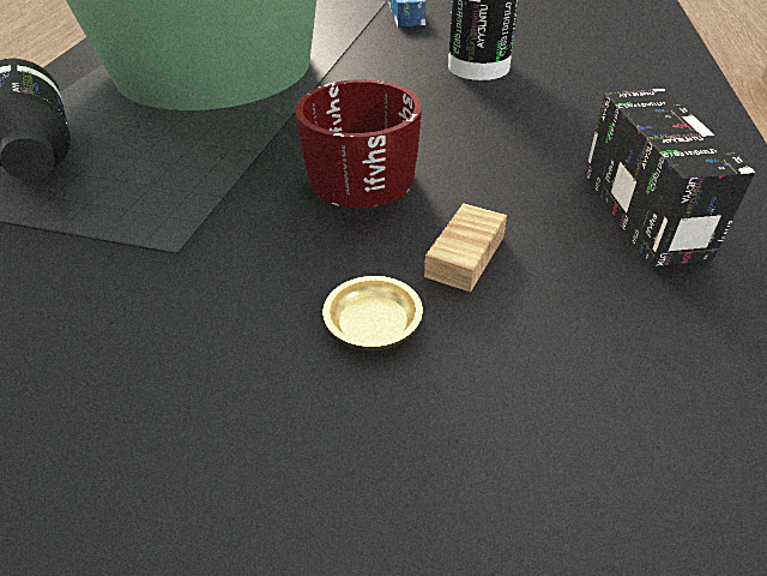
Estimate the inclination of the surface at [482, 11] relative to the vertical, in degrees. 0
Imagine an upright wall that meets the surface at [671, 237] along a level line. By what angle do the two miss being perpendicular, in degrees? 90
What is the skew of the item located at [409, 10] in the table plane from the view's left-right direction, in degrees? 82
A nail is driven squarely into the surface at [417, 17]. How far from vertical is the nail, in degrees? 90
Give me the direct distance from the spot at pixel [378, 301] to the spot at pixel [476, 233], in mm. 70
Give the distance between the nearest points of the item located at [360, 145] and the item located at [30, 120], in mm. 160
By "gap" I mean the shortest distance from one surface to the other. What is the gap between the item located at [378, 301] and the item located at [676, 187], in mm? 137
